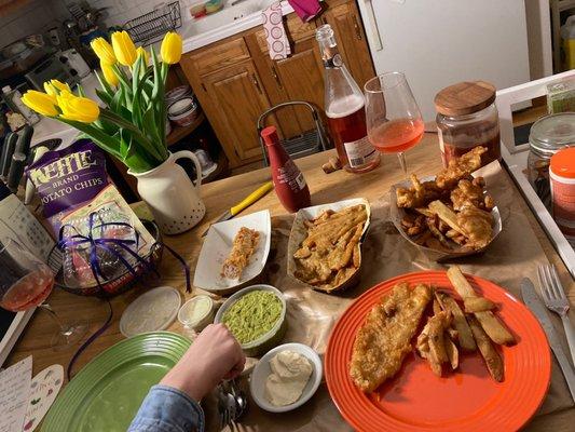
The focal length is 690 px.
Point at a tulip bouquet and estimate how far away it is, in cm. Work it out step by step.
Pixel: (120, 99)
Endpoints: (42, 115), (179, 59)
Size in pixels = √((179 − 42)² + (115 − 59)²) = 148 px
Real size ≈ 24.8 cm
Depth = focal length × real size / size in pixels = 690 × 24.8 / 148 = 115.6 cm
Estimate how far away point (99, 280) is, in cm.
111.7
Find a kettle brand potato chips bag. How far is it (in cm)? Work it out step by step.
Pixel: (81, 189)
Endpoints: (39, 159), (153, 241)
Size in pixels = √((153 − 39)² + (241 − 159)²) = 140 px
Real size ≈ 24.5 cm
Depth = focal length × real size / size in pixels = 690 × 24.5 / 140 = 120.8 cm
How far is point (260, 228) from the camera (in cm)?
115.1
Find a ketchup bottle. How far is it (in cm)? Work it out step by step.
Pixel: (285, 174)
Endpoints: (265, 127), (299, 208)
Size in pixels = √((299 − 265)² + (208 − 127)²) = 88 px
Real size ≈ 14.6 cm
Depth = focal length × real size / size in pixels = 690 × 14.6 / 88 = 114.5 cm
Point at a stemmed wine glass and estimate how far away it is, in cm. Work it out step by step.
Pixel: (393, 116)
Endpoints: (384, 73), (406, 175)
Size in pixels = √((406 − 384)² + (175 − 73)²) = 104 px
Real size ≈ 16.7 cm
Depth = focal length × real size / size in pixels = 690 × 16.7 / 104 = 110.8 cm
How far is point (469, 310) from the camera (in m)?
0.89
